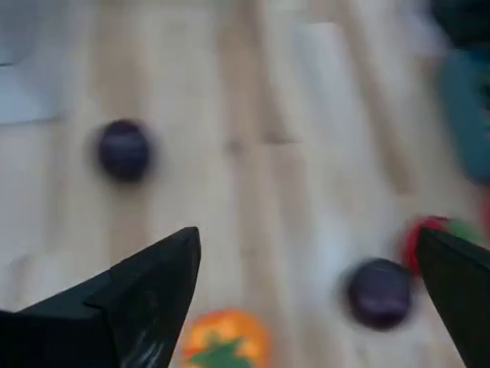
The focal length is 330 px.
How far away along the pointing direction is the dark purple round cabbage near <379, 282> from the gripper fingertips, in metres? In the gripper's forward direction, the gap from the tips to the dark purple round cabbage near <379, 282> measures 0.144 metres.
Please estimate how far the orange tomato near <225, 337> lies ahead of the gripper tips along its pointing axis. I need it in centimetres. Projected onto the approach axis, the distance from the fingertips to the orange tomato near <225, 337> comes to 10.3 centimetres.
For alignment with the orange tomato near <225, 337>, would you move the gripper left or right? With respect to the fingers, the orange tomato near <225, 337> is located on the left.
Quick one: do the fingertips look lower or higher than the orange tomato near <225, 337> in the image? In the image, the fingertips appear higher than the orange tomato near <225, 337>.
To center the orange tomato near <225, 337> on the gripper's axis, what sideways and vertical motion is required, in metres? The in-plane displacement from the gripper axis to the orange tomato near <225, 337> amounts to 0.051 metres left and 0.144 metres down.
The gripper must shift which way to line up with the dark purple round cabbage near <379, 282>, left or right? Relative to my fingers, the dark purple round cabbage near <379, 282> is on my right.
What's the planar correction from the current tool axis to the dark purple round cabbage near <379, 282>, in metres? The sideways and vertical offset from the gripper's axis to the dark purple round cabbage near <379, 282> is 0.077 metres right and 0.124 metres down.
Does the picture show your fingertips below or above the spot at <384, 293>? The fingertips appear above the spot at <384, 293> in the picture.
